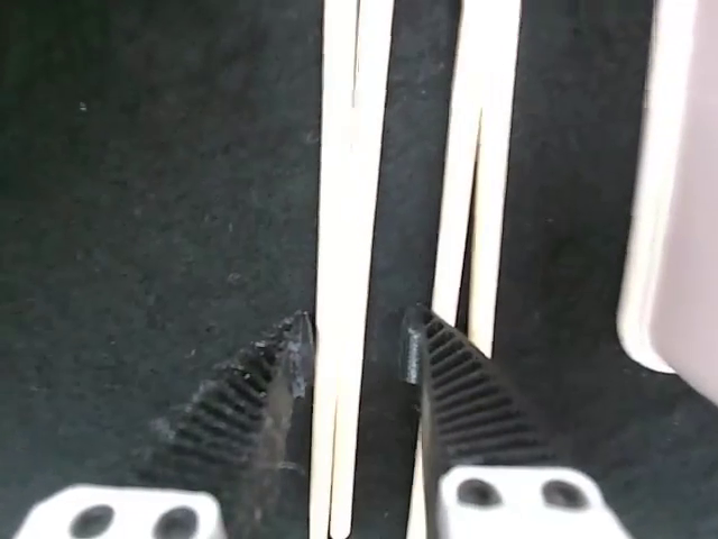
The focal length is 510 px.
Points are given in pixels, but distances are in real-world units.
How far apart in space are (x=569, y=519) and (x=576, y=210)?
74 millimetres

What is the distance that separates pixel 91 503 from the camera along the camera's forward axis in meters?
0.072

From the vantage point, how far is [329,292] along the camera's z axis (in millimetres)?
122

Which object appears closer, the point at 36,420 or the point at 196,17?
the point at 196,17

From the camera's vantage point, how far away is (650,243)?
124 millimetres

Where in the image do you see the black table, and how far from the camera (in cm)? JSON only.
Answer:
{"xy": [136, 168], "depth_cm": 10.8}

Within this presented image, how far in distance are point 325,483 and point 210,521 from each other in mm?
76

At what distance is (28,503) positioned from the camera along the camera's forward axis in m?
0.134

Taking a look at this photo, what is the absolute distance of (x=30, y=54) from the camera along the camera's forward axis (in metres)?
0.099

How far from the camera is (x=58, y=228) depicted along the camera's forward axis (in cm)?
11.1

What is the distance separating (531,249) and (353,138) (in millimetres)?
52

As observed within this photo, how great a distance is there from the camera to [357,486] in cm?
14.4

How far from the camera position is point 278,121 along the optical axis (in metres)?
0.108

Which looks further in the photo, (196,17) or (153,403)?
(153,403)

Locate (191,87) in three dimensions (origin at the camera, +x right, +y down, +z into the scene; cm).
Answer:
(-3.3, -3.6, 10.4)

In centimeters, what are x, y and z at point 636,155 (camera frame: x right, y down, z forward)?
(6.6, -2.5, 11.9)

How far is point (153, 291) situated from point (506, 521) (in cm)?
8.7
